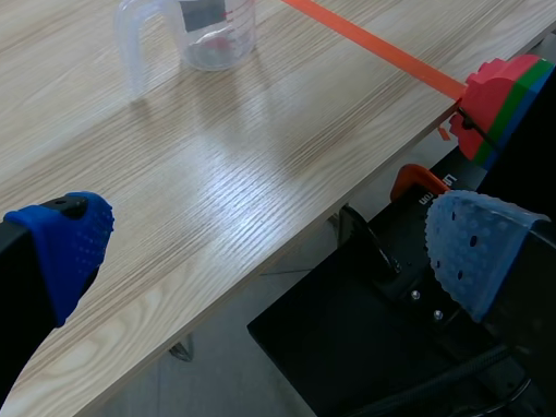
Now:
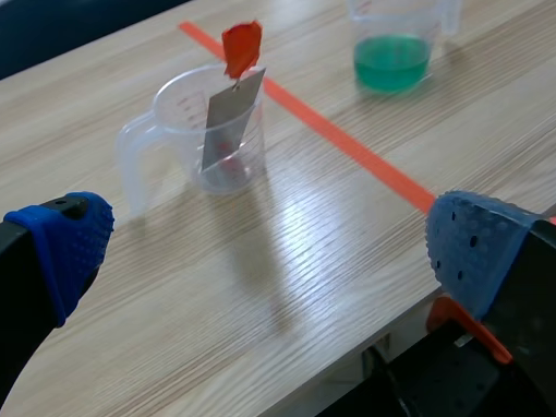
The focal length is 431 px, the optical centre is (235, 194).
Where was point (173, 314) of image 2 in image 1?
[192, 176]
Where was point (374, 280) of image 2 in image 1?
[368, 129]
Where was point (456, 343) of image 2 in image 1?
[420, 201]
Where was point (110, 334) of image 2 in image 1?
[135, 199]
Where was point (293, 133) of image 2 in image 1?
[276, 12]
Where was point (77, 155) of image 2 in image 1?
[58, 49]
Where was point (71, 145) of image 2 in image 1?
[48, 40]
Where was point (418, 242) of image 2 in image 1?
[402, 96]
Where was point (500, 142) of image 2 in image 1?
[465, 8]
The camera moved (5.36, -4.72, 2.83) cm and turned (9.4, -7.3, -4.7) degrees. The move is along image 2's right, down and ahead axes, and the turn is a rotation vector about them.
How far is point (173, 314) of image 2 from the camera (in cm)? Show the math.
In image 1: (192, 176)
Lens distortion: small
With the camera's turn undone = (192, 176) rotated by (-9.4, 7.3, 4.7) degrees = (246, 246)
Shift in x = 246 - 173 = 73 px
Pixels from centre = 246 - 235 = 11 px
Depth = (focal length × move right - pixels from centre × move ahead) / shift = (431 × 5.36 - 11 × 2.83) / 73 = (2310.16 - 31.13) / 73 = 2279.03 / 73 = 31.2 cm
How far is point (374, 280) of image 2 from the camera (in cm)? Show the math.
In image 1: (368, 129)
Lens distortion: small
With the camera's turn undone = (368, 129) rotated by (-9.4, 7.3, 4.7) degrees = (432, 213)
Shift in y = 213 - 280 = -67 px
Pixels from centre = 213 - 194 = 19 px
Depth = (focal length × move down - pixels from centre × move ahead) / shift = (431 × (-4.72) - 19 × 2.83) / (-67) = (-2034.32 - 53.77) / (-67) = -2088.09 / (-67) = 31.2 cm
